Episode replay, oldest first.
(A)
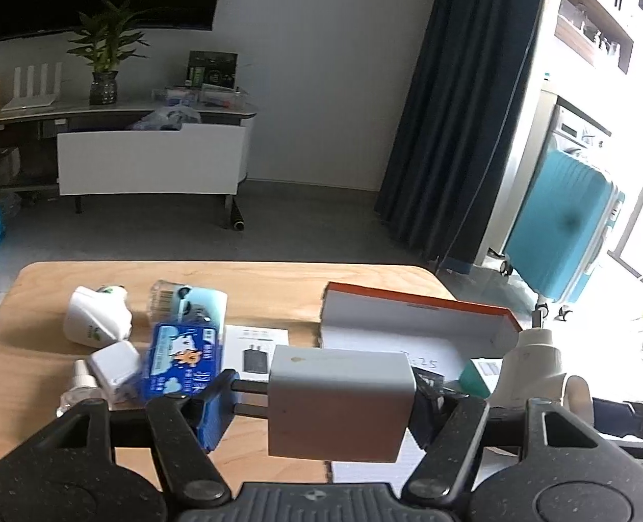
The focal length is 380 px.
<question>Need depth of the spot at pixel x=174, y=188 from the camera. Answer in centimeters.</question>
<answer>About 109.2 cm.</answer>
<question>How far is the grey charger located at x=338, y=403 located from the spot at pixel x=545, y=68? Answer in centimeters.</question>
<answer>About 148.4 cm.</answer>
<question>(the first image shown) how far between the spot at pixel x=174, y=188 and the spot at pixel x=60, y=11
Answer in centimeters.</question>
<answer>About 87.3 cm.</answer>
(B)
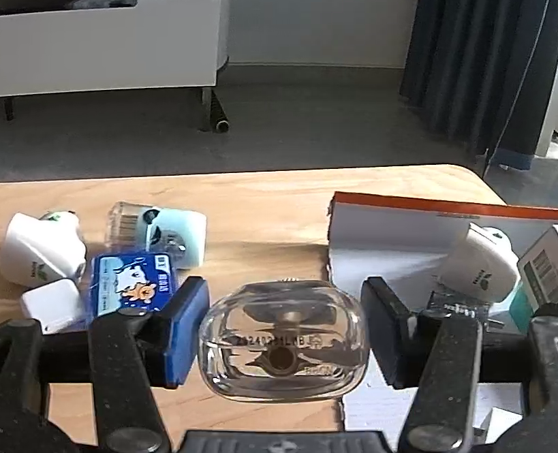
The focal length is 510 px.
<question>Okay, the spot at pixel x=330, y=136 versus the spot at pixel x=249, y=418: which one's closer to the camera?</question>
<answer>The spot at pixel x=249, y=418.</answer>
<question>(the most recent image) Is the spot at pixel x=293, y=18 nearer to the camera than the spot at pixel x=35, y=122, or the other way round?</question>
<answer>The spot at pixel x=35, y=122.</answer>
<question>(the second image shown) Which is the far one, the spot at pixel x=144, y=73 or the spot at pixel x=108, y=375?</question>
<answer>The spot at pixel x=144, y=73.</answer>
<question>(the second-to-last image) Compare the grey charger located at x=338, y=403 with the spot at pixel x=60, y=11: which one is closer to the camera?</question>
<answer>The grey charger located at x=338, y=403.</answer>
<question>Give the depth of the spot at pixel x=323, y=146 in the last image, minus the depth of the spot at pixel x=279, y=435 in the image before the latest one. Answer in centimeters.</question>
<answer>122.8 cm.</answer>
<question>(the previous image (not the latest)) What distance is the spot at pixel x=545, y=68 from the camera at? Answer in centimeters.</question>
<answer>About 109.2 cm.</answer>
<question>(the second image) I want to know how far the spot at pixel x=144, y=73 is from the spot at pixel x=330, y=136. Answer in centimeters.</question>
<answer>About 54.7 cm.</answer>
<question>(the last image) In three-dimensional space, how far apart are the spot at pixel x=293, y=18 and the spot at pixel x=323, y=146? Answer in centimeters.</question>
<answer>About 49.3 cm.</answer>
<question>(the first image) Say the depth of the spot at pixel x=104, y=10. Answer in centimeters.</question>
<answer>About 93.9 cm.</answer>
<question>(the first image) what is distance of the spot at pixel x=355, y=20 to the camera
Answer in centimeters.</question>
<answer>About 132.0 cm.</answer>
